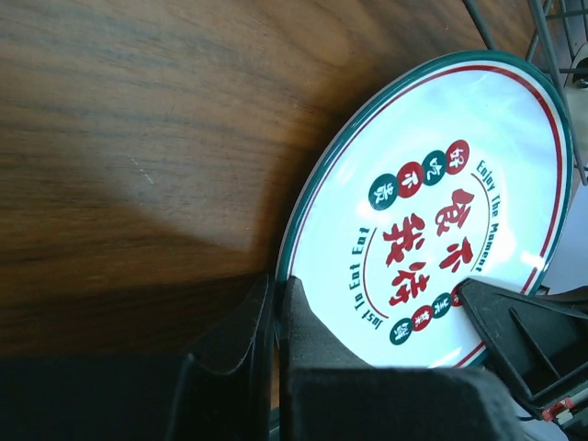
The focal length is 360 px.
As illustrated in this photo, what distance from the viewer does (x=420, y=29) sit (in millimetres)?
169

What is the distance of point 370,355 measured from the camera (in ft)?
0.662

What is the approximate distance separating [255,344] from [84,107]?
0.071 meters

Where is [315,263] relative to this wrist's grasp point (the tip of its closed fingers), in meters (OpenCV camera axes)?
(0.015, -0.007, 0.009)

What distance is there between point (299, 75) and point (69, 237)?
90 millimetres

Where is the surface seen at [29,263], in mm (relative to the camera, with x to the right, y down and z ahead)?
(-68, 10, 89)

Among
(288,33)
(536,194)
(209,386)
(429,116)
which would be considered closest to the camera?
(209,386)

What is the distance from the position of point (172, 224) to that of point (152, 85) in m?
0.041

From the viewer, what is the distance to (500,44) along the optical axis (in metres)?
0.229

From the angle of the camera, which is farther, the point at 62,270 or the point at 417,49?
the point at 417,49

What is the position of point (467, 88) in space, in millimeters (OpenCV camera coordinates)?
(76, -61, 161)

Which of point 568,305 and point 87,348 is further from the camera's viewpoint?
point 568,305

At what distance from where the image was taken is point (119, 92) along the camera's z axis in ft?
0.298

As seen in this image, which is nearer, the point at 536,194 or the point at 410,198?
the point at 410,198

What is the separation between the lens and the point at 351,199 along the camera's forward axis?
0.519 feet

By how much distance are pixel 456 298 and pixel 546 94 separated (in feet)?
0.422

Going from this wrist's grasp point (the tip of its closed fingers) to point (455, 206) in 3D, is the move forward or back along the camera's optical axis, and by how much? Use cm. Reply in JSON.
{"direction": "forward", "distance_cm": 5.4}

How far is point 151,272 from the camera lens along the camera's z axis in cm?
11.2

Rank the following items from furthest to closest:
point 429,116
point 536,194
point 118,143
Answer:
point 536,194 > point 429,116 > point 118,143

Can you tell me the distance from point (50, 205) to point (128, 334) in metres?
0.048

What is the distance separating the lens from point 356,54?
145 millimetres

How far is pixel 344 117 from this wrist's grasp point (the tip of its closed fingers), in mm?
74

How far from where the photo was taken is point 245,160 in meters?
0.124

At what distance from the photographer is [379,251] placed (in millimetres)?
182

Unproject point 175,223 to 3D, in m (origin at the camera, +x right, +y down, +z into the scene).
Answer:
(-0.039, 0.000, 0.113)

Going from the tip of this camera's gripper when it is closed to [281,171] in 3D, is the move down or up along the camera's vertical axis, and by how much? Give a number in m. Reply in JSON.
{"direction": "up", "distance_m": 0.044}

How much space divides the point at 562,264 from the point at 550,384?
0.585 metres
